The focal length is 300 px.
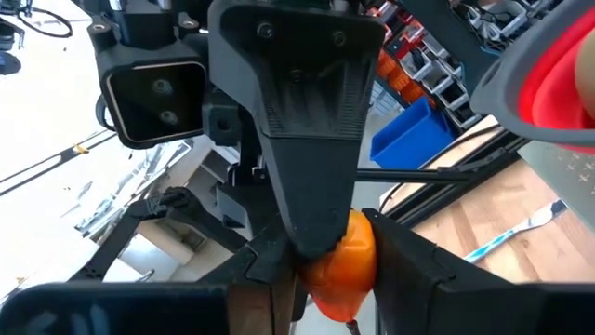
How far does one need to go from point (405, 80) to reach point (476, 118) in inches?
24.09

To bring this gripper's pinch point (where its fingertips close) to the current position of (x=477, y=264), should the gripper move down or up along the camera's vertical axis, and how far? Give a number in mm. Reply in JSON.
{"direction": "down", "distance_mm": 115}

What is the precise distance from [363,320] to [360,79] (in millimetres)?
524

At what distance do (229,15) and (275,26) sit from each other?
0.57 inches

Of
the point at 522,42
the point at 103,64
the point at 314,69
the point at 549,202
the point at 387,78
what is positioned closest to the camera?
the point at 314,69

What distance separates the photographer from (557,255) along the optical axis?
0.338 m

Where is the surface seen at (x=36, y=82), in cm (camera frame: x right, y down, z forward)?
(-235.0, -77.4, 265.8)

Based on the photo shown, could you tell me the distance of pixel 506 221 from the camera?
423 mm

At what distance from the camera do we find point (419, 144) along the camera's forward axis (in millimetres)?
2086

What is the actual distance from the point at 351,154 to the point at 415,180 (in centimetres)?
48.7

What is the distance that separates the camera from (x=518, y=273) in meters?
0.360

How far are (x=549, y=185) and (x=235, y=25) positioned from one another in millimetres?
259

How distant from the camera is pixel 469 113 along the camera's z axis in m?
1.949

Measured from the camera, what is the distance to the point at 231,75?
10.4cm

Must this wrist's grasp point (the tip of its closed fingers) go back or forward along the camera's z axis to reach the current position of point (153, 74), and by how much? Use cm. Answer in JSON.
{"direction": "forward", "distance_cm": 2.7}

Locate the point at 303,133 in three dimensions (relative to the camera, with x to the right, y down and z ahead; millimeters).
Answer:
(1, -10, 89)

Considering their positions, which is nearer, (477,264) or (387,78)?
(477,264)

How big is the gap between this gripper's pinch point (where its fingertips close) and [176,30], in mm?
113

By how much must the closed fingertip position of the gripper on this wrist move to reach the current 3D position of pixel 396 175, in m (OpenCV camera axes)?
(0.165, -0.006, 0.430)

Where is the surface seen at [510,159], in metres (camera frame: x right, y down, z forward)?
(0.345, -0.015, 0.483)

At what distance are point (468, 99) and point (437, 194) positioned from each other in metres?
1.646

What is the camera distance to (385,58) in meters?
2.250

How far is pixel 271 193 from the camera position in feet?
0.528

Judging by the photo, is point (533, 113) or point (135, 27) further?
point (533, 113)

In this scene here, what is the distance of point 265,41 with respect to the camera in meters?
0.098

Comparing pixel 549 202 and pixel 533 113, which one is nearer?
pixel 533 113

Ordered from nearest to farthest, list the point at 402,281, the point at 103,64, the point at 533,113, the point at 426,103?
the point at 402,281 → the point at 103,64 → the point at 533,113 → the point at 426,103
